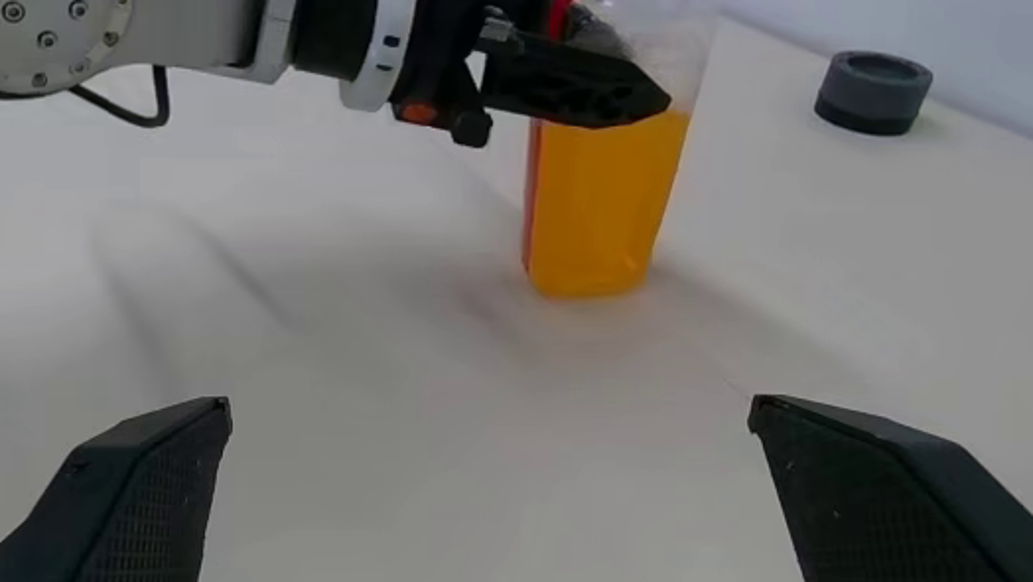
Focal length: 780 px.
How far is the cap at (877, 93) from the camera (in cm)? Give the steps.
Real size ~ 6.1 cm
Endpoints: (826, 77), (920, 108)
Size in the image = sqrt((920 - 826)**2 + (108 - 77)**2) = 99 px
Distance = focal length * real size / size in the image = 780 * 6.1 / 99 = 48.1 cm
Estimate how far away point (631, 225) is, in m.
0.332
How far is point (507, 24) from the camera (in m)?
0.258
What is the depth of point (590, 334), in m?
0.332
